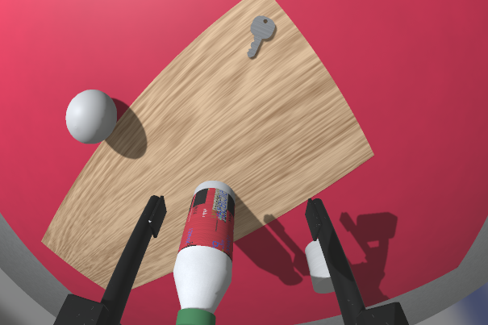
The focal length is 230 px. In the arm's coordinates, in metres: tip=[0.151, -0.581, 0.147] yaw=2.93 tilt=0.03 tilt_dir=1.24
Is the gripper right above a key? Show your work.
Key: at (260, 32)
Where the gripper would land: (239, 130)
Gap right in the image ≈ 0.017 m
Gap up in the image ≈ 0.100 m
Image right, in the arm's axes = (cos(yaw), sin(yaw)) = (cos(2.93), sin(2.93)) = (-0.978, 0.210)
Image up, in the arm's axes = (-sin(yaw), cos(yaw)) = (-0.210, -0.978)
Move = gap right × image right + gap up × image up = 0.017 × (-0.978, 0.210) + 0.100 × (-0.210, -0.978) = (-0.038, -0.094) m
Goal = tip + move = (0.151, -0.581) + (-0.038, -0.094) = (0.113, -0.675) m
Distance to move = √((-0.038)² + (-0.094)²) = 0.101 m
Lined up (within 0.02 m)? 0.101 ≥ 0.02, so no
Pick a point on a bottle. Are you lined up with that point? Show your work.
Bottle: at (205, 257)
Where the gripper would land: (239, 130)
Gap right in the image ≈ -0.025 m
Gap up in the image ≈ -0.064 m
Image right, in the arm's axes = (cos(yaw), sin(yaw)) = (cos(2.93), sin(2.93)) = (-0.978, 0.210)
Image up, in the arm's axes = (-sin(yaw), cos(yaw)) = (-0.210, -0.978)
Move = gap right × image right + gap up × image up = -0.025 × (-0.978, 0.210) + (-0.064) × (-0.210, -0.978) = (0.038, 0.057) m
Goal = tip + move = (0.151, -0.581) + (0.038, 0.057) = (0.189, -0.524) m
Distance to move = √(0.038² + 0.057²) = 0.069 m
Lined up (within 0.02 m)? 0.069 ≥ 0.02, so no
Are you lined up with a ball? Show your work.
Ball: at (91, 116)
Where the gripper would land: (239, 130)
Gap right in the image ≈ -0.135 m
Gap up in the image ≈ 0.035 m
Image right, in the arm's axes = (cos(yaw), sin(yaw)) = (cos(2.93), sin(2.93)) = (-0.978, 0.210)
Image up, in the arm's axes = (-sin(yaw), cos(yaw)) = (-0.210, -0.978)
Move = gap right × image right + gap up × image up = -0.135 × (-0.978, 0.210) + 0.035 × (-0.210, -0.978) = (0.125, -0.063) m
Goal = tip + move = (0.151, -0.581) + (0.125, -0.063) = (0.276, -0.644) m
Distance to move = √(0.125² + (-0.063)²) = 0.140 m
Lined up (within 0.02 m)? 0.140 ≥ 0.02, so no
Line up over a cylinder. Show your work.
Cylinder: at (319, 268)
Where the gripper would land: (239, 130)
Gap right in the image ≈ 0.112 m
Gap up in the image ≈ -0.177 m
Image right, in the arm's axes = (cos(yaw), sin(yaw)) = (cos(2.93), sin(2.93)) = (-0.978, 0.210)
Image up, in the arm's axes = (-sin(yaw), cos(yaw)) = (-0.210, -0.978)
Move = gap right × image right + gap up × image up = 0.112 × (-0.978, 0.210) + (-0.177) × (-0.210, -0.978) = (-0.072, 0.197) m
Goal = tip + move = (0.151, -0.581) + (-0.072, 0.197) = (0.079, -0.384) m
Distance to move = √((-0.072)² + 0.197²) = 0.210 m
Lined up already (within 0.02 m)? 0.210 ≥ 0.02, so no
